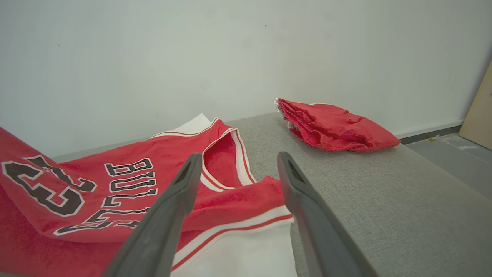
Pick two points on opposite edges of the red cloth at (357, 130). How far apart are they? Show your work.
True size ≈ 16.1 cm
Edge pixels: (291, 123), (393, 135)
Size in the image = sqrt((393 - 291)^2 + (135 - 123)^2) = 103 px
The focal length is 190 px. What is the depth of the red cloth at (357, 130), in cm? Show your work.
Depth = focal length * true size / size in the image = 190 * 16.1 / 103 = 29.7 cm
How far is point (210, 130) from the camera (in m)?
0.35
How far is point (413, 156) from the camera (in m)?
0.28
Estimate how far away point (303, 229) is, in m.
0.07
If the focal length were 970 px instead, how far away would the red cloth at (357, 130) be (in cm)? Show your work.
Depth = focal length * true size / size in the image = 970 * 16.1 / 103 = 151.6 cm
